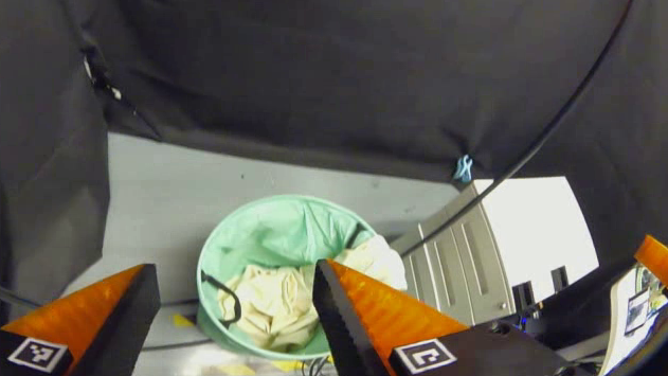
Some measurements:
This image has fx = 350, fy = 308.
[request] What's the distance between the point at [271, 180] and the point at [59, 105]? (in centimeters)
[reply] 85.4 cm
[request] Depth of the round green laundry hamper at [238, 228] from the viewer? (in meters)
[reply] 0.705 m
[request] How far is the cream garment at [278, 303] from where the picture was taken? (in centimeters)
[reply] 80.5 cm
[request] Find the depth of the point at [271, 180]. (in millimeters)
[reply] 1343 mm
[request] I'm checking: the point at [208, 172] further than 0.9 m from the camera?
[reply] yes
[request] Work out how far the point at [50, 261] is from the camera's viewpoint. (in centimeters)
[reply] 74.4 cm
